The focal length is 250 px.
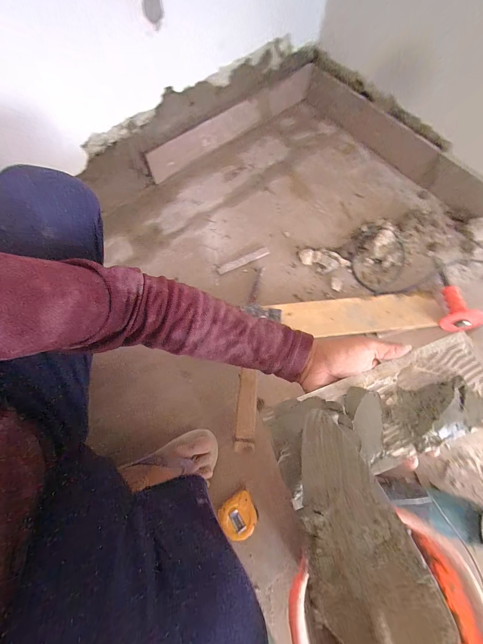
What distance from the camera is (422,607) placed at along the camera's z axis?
16.8 cm

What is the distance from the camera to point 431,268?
635mm

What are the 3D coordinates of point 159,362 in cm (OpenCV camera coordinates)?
(-17.4, 8.7, 53.9)

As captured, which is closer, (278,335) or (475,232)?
(278,335)

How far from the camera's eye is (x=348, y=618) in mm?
188

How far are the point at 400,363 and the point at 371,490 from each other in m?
0.148

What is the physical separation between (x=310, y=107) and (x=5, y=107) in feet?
2.647

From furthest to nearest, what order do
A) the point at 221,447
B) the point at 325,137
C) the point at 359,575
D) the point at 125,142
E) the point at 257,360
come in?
the point at 325,137
the point at 125,142
the point at 221,447
the point at 257,360
the point at 359,575

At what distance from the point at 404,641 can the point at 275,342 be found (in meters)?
0.238

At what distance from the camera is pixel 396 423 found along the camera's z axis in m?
0.267

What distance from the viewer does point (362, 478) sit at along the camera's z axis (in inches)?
7.91

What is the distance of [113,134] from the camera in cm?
55.0

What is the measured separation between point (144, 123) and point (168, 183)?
5.97 inches

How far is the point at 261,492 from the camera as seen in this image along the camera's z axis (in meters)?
0.500

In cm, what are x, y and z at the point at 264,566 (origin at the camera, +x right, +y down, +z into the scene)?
(4.1, 43.5, 45.0)

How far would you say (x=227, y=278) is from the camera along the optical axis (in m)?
0.649

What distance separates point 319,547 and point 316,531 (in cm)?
1.1

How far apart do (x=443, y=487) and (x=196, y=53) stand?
103.8 cm

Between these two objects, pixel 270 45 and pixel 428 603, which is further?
pixel 270 45

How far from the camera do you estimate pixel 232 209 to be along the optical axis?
70.4cm

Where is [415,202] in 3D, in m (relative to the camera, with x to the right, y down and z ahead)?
(0.492, -0.337, 0.714)

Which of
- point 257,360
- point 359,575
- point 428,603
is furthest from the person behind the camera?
point 257,360

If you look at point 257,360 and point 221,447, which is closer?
point 257,360
